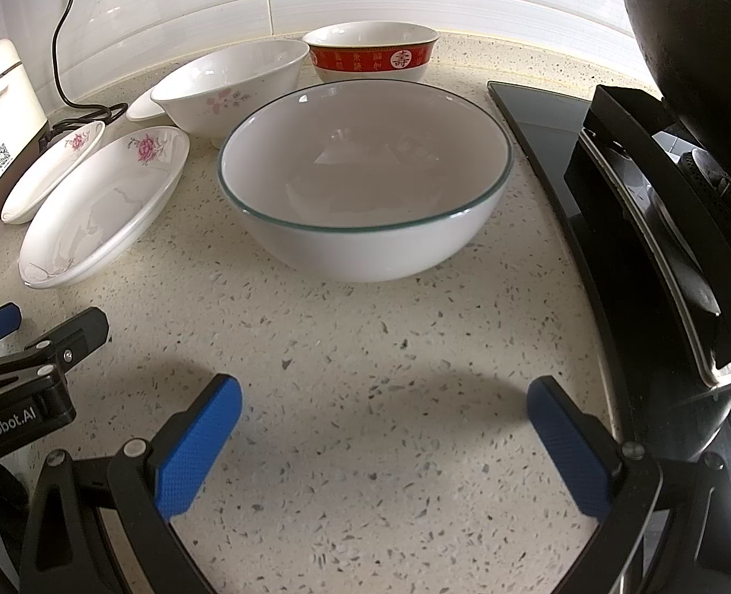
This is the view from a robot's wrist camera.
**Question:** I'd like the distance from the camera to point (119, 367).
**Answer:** 0.127 m

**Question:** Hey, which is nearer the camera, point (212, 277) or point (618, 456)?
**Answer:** Point (618, 456)

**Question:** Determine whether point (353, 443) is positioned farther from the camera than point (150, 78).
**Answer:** No

